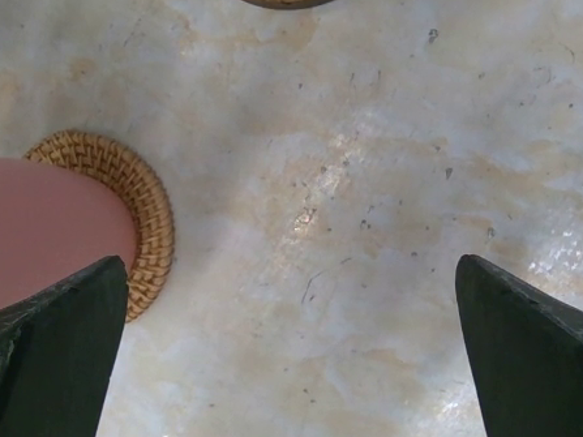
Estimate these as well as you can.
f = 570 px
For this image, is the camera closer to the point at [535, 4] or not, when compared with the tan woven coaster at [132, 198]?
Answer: Yes.
